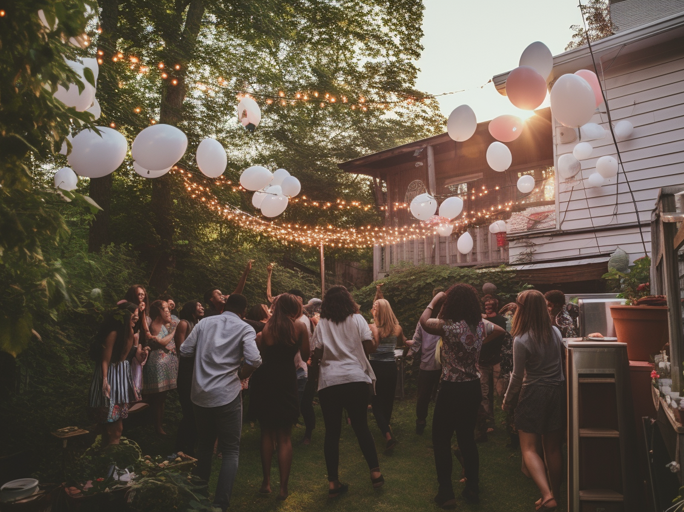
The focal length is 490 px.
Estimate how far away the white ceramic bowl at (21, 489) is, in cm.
285.0
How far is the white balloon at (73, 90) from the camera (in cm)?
343.2
